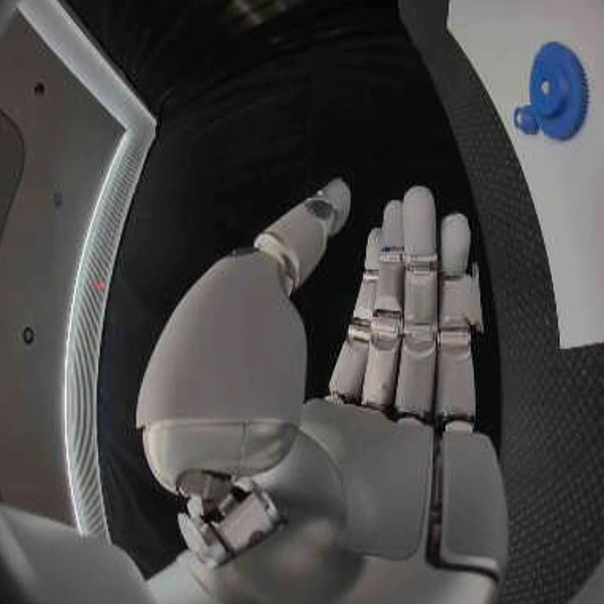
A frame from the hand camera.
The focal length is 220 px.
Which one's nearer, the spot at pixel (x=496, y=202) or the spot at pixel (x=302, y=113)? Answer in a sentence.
Of the spot at pixel (x=496, y=202) and the spot at pixel (x=302, y=113), the lower depth value goes to the spot at pixel (x=496, y=202).
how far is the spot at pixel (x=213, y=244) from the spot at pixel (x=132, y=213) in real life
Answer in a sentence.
The spot at pixel (x=213, y=244) lies at a distance from the spot at pixel (x=132, y=213) of about 92.3 cm.
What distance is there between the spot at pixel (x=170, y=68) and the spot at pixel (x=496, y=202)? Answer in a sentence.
From the spot at pixel (x=170, y=68) to the spot at pixel (x=496, y=202) it is 170.1 cm.
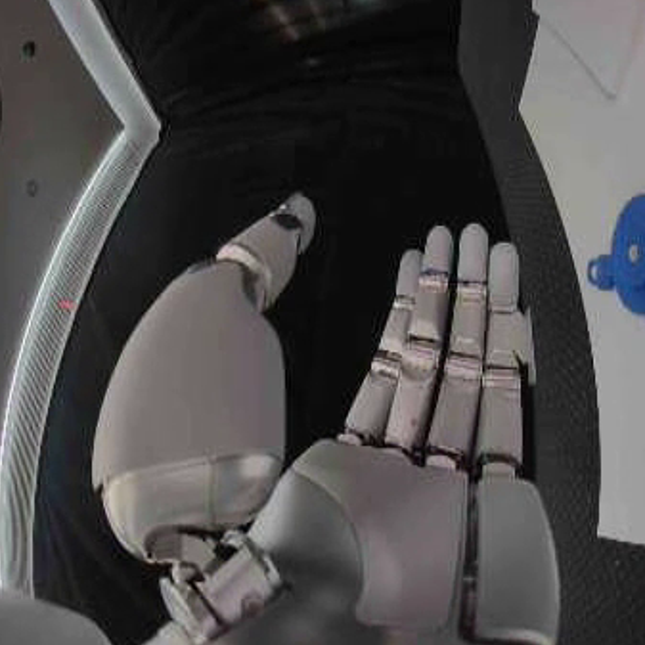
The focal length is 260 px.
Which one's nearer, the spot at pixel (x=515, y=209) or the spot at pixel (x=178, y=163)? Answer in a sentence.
Of the spot at pixel (x=515, y=209) and the spot at pixel (x=178, y=163), the lower depth value goes to the spot at pixel (x=515, y=209).
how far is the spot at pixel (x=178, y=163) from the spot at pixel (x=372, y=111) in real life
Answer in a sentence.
The spot at pixel (x=178, y=163) lies at a distance from the spot at pixel (x=372, y=111) of about 100.5 cm.
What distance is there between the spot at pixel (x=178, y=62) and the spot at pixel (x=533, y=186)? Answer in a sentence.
From the spot at pixel (x=178, y=62) to the spot at pixel (x=533, y=186) it is 159.9 cm.
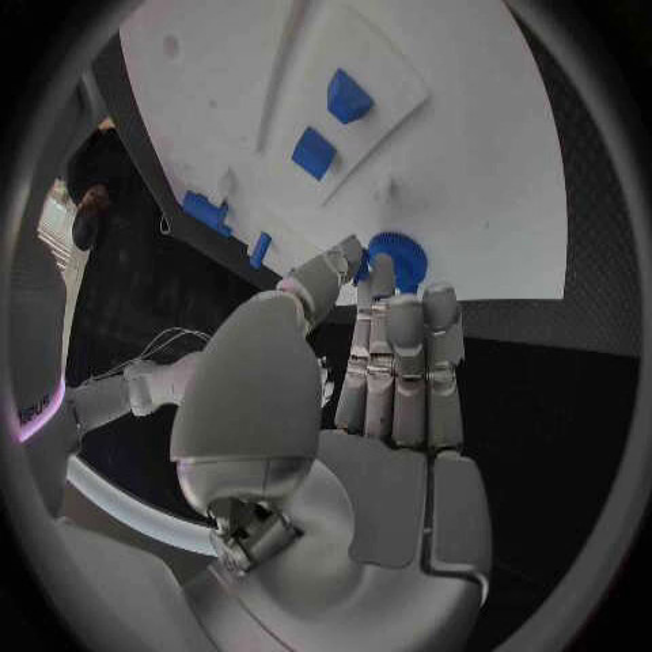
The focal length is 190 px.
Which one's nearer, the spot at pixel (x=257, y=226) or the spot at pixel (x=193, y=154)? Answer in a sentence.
Of the spot at pixel (x=257, y=226) and the spot at pixel (x=193, y=154), the lower depth value goes to the spot at pixel (x=193, y=154).
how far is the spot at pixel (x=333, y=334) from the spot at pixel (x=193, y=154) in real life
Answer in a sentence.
The spot at pixel (x=333, y=334) lies at a distance from the spot at pixel (x=193, y=154) of about 105.6 cm.
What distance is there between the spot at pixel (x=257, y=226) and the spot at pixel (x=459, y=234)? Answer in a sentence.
From the spot at pixel (x=257, y=226) to the spot at pixel (x=459, y=234) it is 23.9 cm.
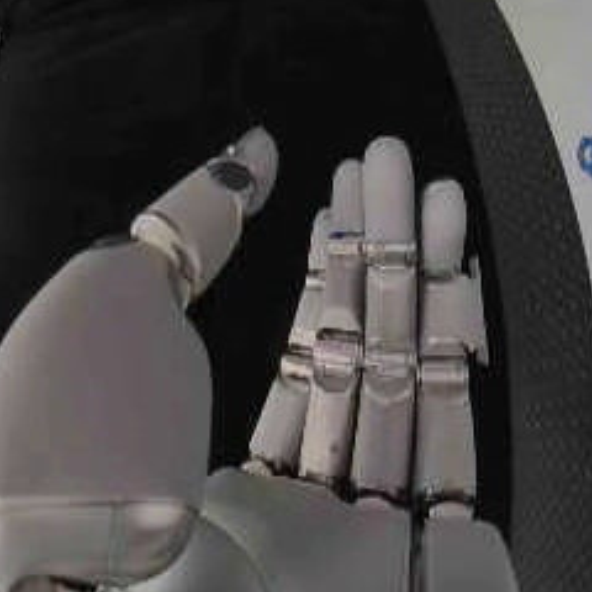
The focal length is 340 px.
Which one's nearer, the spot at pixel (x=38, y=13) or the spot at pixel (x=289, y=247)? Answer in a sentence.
Of the spot at pixel (x=38, y=13) and the spot at pixel (x=289, y=247), the lower depth value goes to the spot at pixel (x=289, y=247).
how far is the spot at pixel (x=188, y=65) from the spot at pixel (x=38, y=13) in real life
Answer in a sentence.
The spot at pixel (x=188, y=65) lies at a distance from the spot at pixel (x=38, y=13) of about 104.5 cm.
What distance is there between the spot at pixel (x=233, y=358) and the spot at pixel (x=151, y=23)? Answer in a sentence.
From the spot at pixel (x=233, y=358) to the spot at pixel (x=151, y=23) it is 90.2 cm.
